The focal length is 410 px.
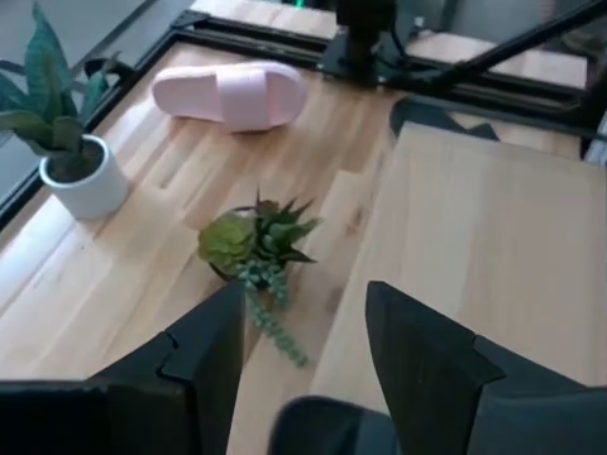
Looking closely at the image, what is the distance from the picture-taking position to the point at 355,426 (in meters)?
0.258

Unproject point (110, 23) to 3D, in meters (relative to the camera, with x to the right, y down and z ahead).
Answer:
(-1.203, -1.274, 2.466)

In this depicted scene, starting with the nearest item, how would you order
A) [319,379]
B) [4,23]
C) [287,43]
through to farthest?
1. [319,379]
2. [287,43]
3. [4,23]

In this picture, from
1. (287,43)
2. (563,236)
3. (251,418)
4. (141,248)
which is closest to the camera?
(563,236)

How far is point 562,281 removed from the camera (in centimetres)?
35.7

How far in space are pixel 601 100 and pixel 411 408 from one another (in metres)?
0.697

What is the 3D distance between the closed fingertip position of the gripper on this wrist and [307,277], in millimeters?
413

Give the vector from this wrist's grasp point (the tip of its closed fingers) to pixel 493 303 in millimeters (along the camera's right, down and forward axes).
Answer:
(153, 43, 236)

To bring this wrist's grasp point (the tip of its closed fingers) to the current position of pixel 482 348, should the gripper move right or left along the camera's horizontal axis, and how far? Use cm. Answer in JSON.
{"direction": "right", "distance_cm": 2.7}

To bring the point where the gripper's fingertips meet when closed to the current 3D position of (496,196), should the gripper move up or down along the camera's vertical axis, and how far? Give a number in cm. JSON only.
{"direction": "up", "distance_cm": 5.0}

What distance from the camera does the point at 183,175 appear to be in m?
0.613

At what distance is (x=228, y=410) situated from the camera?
3.32 inches

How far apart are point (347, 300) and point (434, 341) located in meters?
0.277

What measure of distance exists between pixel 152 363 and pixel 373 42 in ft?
2.345

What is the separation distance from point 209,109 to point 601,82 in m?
0.569

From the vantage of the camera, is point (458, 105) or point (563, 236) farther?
point (458, 105)

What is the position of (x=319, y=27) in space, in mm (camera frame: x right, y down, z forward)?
(30, -398, 817)

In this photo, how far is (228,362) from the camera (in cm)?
8.2

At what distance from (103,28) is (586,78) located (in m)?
2.609

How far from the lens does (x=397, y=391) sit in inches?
3.38

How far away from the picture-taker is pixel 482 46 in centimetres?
76.2

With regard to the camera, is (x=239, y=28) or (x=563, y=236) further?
(x=239, y=28)

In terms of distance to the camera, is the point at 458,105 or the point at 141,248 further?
the point at 458,105

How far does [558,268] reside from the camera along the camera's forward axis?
0.363m

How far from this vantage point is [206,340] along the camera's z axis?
71 mm

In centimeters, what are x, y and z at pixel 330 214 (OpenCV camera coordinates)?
(3.7, -1.8, 57.5)

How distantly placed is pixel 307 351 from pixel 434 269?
0.184m
